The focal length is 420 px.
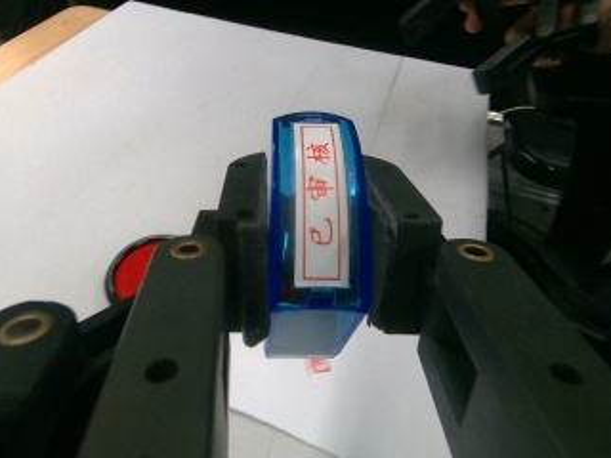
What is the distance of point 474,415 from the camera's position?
65 mm

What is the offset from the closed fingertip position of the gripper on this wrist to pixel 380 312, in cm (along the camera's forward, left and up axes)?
(-1.3, -1.9, -2.3)

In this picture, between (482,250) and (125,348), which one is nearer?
(125,348)

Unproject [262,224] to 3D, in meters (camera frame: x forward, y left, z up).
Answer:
(0.086, 0.009, 0.001)

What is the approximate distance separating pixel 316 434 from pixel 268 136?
10.47 inches

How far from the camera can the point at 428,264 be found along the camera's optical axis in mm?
88

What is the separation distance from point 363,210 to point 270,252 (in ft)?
0.080

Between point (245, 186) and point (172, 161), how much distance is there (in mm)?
286

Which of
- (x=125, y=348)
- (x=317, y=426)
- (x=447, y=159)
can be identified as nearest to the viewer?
(x=125, y=348)

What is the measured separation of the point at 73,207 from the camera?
315 mm

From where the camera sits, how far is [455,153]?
40.6cm

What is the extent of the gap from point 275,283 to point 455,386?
42 mm

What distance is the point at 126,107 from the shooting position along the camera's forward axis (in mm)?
407

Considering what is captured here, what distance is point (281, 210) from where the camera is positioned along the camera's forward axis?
0.322ft

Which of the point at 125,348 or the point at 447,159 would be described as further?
the point at 447,159

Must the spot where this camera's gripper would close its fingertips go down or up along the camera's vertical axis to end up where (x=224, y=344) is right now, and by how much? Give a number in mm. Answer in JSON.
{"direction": "down", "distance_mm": 23}

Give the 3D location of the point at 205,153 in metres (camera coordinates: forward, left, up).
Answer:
(0.372, 0.092, 0.068)

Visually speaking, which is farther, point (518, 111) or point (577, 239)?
point (518, 111)

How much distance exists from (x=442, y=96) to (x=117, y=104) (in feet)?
1.152

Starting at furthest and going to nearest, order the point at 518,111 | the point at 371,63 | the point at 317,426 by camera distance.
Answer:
the point at 518,111, the point at 371,63, the point at 317,426

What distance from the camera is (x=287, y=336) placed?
0.108 m

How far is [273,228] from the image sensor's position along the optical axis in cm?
9.7

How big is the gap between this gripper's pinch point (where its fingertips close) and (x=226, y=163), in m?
0.272

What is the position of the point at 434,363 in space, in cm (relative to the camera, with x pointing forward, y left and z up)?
(8.3, -2.5, -2.6)

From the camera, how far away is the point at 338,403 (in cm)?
23.8

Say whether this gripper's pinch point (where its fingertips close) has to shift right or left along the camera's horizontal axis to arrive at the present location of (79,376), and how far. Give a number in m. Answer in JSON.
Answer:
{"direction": "left", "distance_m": 0.034}

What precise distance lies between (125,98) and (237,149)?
14.4 cm
